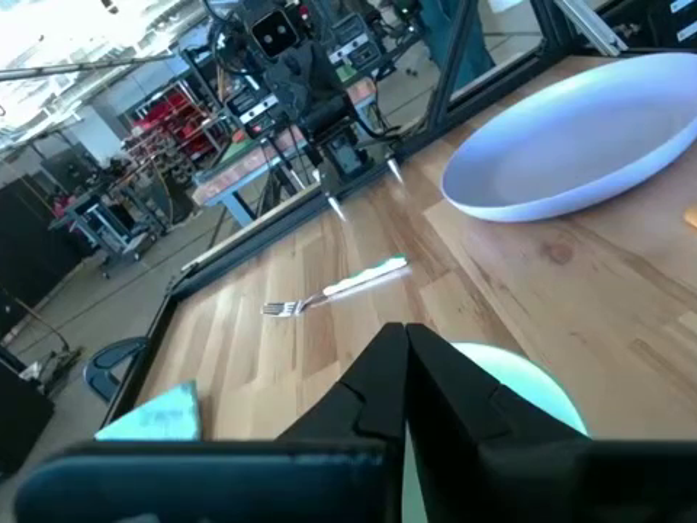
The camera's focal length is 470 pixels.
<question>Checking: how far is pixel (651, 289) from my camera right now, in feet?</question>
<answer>0.9</answer>
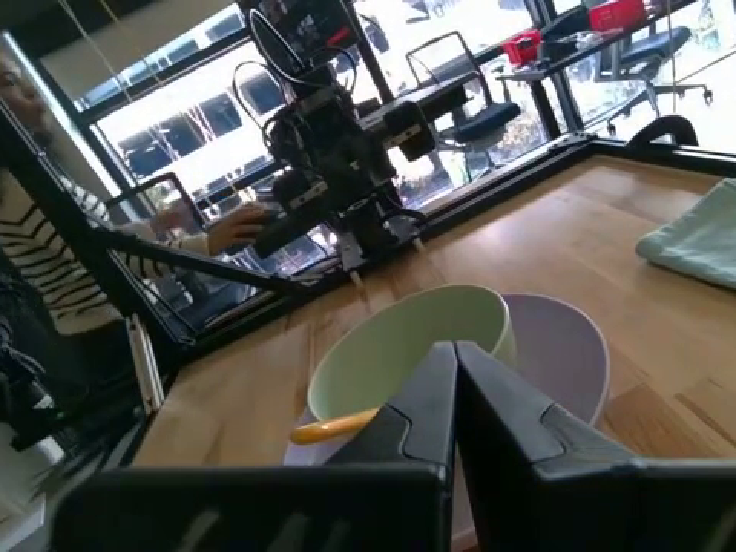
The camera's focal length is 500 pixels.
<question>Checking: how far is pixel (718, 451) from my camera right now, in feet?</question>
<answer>0.9</answer>
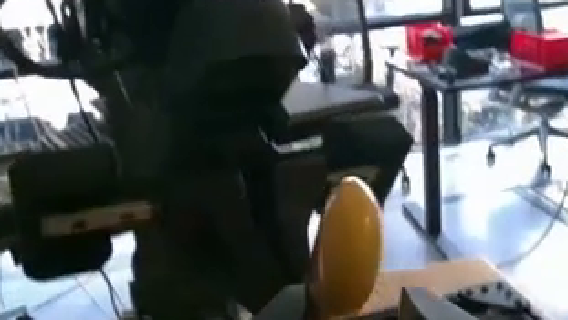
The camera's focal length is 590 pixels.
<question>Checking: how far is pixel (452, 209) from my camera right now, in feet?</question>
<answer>11.5</answer>
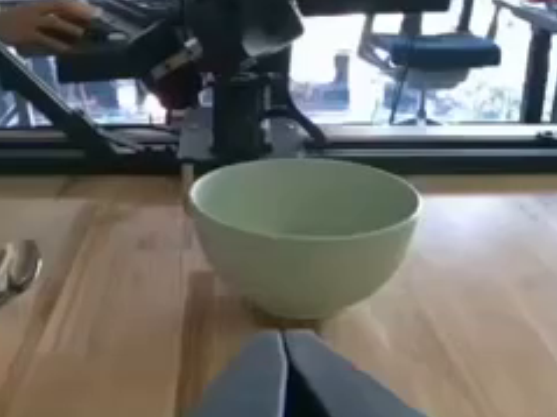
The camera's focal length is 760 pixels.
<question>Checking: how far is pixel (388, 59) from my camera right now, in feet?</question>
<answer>11.2</answer>
